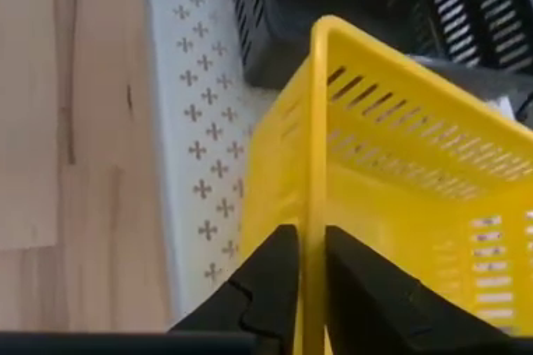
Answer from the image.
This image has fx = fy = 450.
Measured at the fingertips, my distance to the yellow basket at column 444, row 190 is 0.12 metres.
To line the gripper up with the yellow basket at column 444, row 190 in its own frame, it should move 0.07 metres right and 0.03 metres down.
